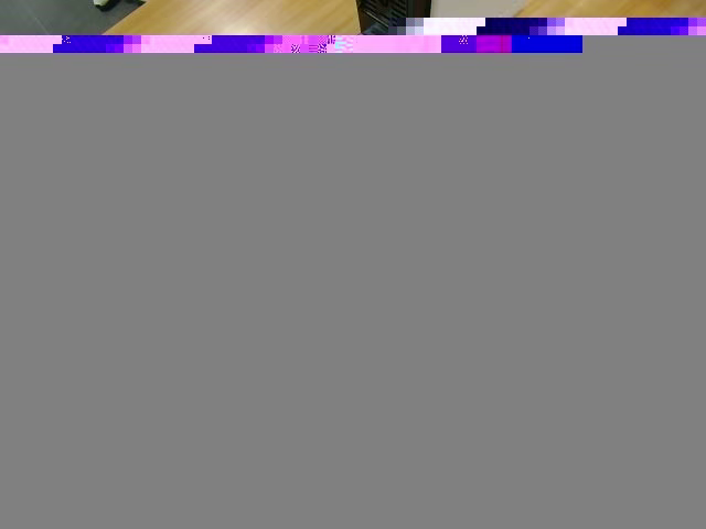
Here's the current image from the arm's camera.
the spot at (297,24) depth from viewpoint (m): 0.43
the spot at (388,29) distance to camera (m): 0.34
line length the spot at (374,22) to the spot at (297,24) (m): 0.14
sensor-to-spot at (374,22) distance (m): 0.35
